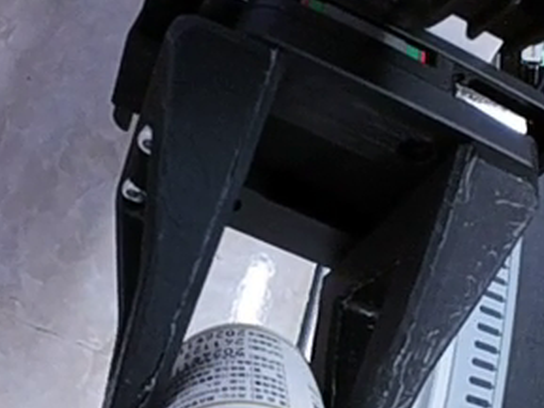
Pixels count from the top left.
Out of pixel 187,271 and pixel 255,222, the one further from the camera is pixel 255,222.
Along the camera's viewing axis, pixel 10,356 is 10.6 inches out.
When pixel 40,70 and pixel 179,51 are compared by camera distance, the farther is pixel 40,70.
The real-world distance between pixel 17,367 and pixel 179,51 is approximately 8.0 inches.
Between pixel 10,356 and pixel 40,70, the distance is 5.7 inches.
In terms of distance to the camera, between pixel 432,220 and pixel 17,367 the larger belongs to pixel 17,367.
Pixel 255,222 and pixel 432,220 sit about 2.2 inches from each other.
